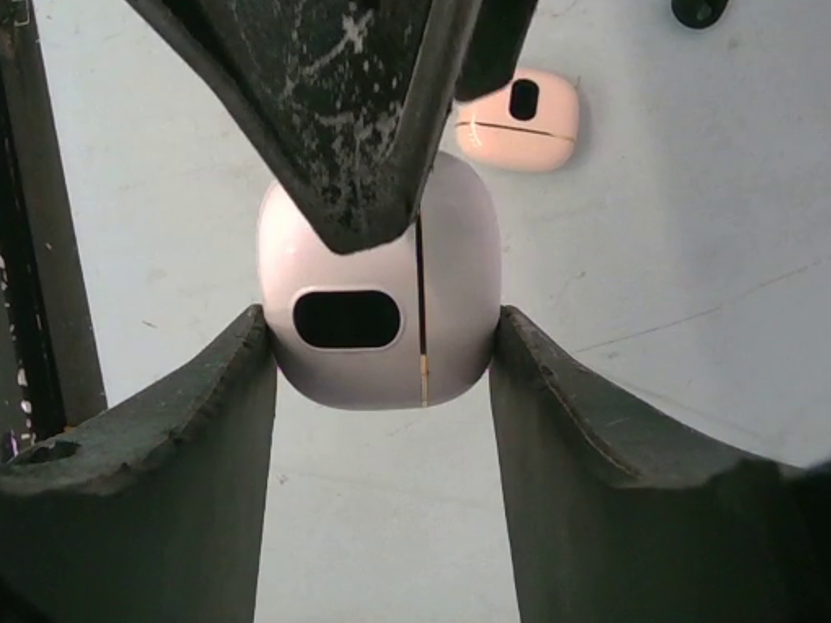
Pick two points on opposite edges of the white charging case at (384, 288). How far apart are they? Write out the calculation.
Real span: about 4.2 cm
Edges: (265, 309), (499, 268)
Span in the image = sqrt((499 - 265)^2 + (309 - 268)^2) = 238 px
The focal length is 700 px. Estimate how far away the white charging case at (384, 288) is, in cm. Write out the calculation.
Distance from the camera = focal length * real span / span in the image = 700 * 4.2 / 238 = 12.4 cm
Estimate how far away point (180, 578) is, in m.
0.075
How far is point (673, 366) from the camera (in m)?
0.322
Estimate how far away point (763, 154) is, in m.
0.328
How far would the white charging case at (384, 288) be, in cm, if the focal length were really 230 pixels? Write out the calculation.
Distance from the camera = focal length * real span / span in the image = 230 * 4.2 / 238 = 4.1 cm
